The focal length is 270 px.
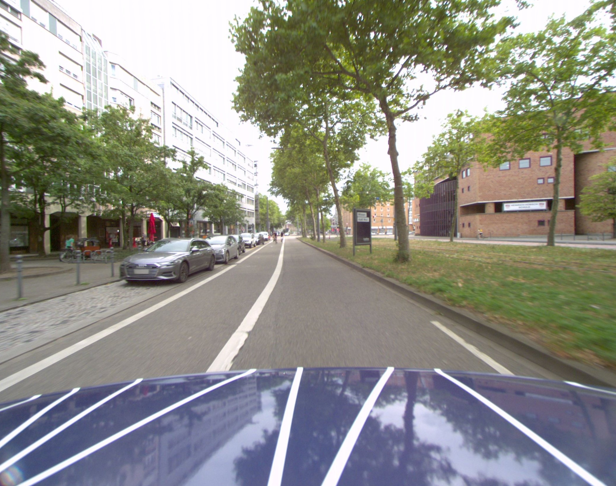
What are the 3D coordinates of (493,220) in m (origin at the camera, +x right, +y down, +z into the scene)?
(30.66, -3.77, 45.47)

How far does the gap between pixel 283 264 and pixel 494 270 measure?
883 cm

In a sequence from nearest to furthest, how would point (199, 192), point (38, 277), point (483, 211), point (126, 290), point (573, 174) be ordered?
point (126, 290)
point (38, 277)
point (199, 192)
point (573, 174)
point (483, 211)

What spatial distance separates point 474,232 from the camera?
4795 centimetres

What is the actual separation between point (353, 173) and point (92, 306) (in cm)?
1750

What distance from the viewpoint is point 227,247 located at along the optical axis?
14.6m

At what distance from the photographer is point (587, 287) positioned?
21.4ft

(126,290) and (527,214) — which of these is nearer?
(126,290)

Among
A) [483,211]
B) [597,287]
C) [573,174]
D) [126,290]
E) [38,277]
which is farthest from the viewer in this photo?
[483,211]

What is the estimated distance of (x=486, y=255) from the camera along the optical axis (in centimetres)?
1514

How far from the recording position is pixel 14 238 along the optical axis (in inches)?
826

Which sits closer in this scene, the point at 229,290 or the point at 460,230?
the point at 229,290

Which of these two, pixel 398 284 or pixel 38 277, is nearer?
pixel 398 284

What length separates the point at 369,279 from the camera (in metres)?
8.85

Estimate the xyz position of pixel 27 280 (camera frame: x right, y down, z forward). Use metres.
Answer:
(-9.89, 1.32, 9.17)

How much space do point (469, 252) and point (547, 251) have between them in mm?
3766

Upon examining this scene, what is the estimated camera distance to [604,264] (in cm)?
1085

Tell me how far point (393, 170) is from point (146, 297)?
926cm

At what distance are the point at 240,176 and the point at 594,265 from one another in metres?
59.2

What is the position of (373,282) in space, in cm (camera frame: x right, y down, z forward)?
(200, 121, 843)

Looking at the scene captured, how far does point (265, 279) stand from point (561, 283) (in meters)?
8.23

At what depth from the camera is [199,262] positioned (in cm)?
1013

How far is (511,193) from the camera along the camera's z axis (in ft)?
145
